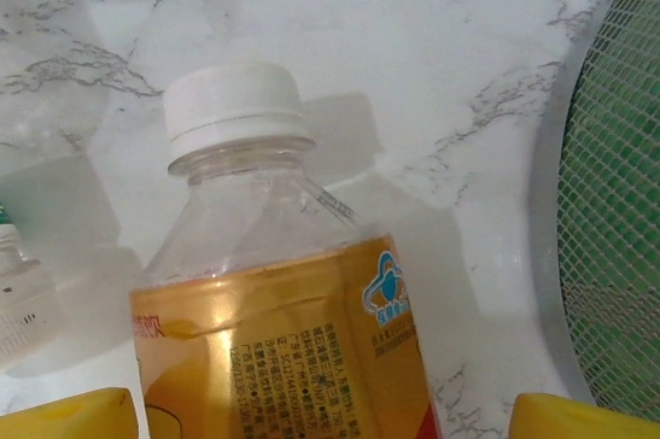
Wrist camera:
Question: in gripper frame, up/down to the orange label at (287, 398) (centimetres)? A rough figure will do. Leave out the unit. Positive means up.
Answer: 2

